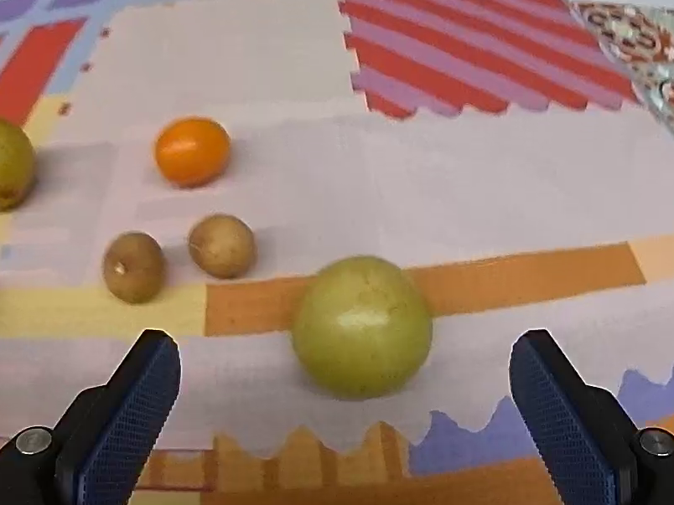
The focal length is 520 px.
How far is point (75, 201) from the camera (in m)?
0.239
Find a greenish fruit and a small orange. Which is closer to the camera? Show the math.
Greenish fruit: pixel (362, 328), depth ≈ 15.3 cm
Small orange: pixel (190, 147), depth ≈ 22.9 cm
Comparison: 15.3 < 22.9
Answer: greenish fruit
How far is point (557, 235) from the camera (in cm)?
22.3
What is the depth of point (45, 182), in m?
0.249
